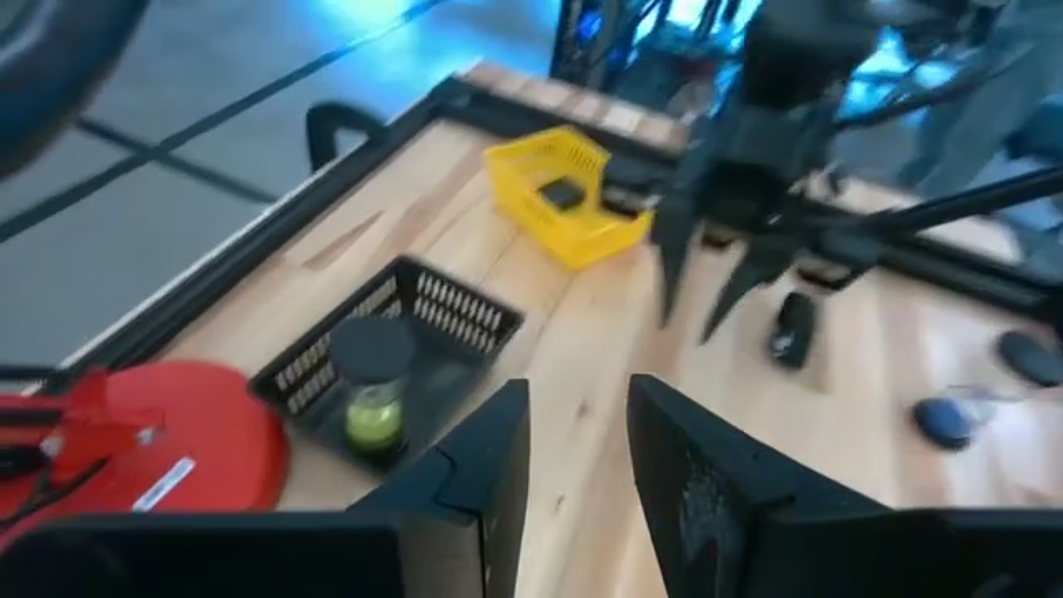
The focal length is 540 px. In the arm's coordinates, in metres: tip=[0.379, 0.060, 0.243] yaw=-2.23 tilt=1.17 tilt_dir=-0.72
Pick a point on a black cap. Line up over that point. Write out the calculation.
Black cap: at (374, 346)
Going straight down, the gripper lands: below the image
Gap right in the image ≈ -0.080 m
Gap up in the image ≈ 0.133 m
Image right, in the arm's axes = (cos(yaw), sin(yaw)) = (cos(-2.23), sin(-2.23)) = (-0.612, -0.790)
Image up, in the arm's axes = (-sin(yaw), cos(yaw)) = (0.790, -0.612)
Move = gap right · image right + gap up · image up = -0.080 · (-0.612, -0.790) + 0.133 · (0.790, -0.612) = (0.154, -0.018) m
Goal = tip + move = (0.379, 0.060) + (0.154, -0.018) = (0.533, 0.042) m
Length of the move = √(0.154² + (-0.018)²) = 0.155 m
Already lined up (within 0.02 m)? 0.155 ≥ 0.02, so no
